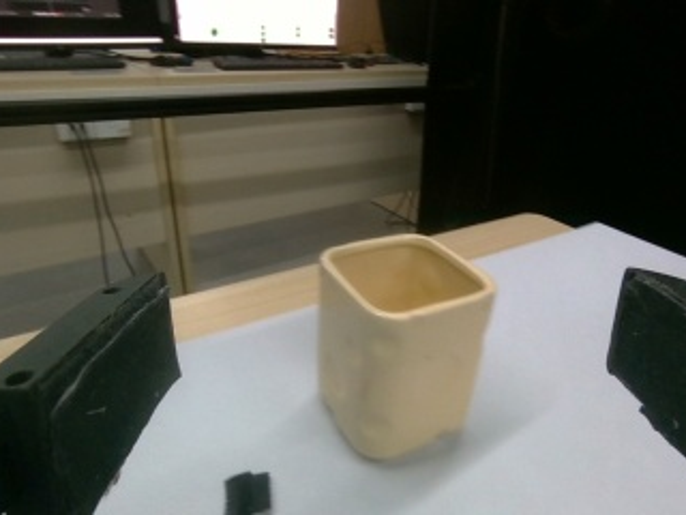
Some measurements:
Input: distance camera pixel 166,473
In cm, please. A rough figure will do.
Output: 27 cm
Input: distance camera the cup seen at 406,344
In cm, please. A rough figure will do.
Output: 23 cm
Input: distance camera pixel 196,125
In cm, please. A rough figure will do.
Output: 139 cm
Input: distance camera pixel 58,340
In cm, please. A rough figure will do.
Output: 7 cm
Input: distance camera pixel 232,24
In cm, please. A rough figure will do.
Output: 165 cm
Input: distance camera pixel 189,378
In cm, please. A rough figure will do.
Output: 33 cm
